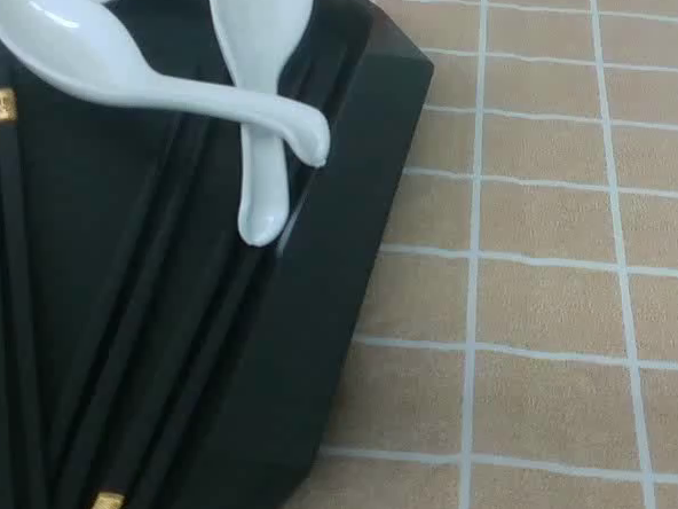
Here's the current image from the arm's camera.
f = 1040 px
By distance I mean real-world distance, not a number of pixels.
As the crow flies, the spot at 310,343 to the spot at 52,410 is 7 cm.
The distance between the camera and the spot at 329,26 comes out to 40 cm.
The distance between the camera and the spot at 491,26 comes out to 42 cm.
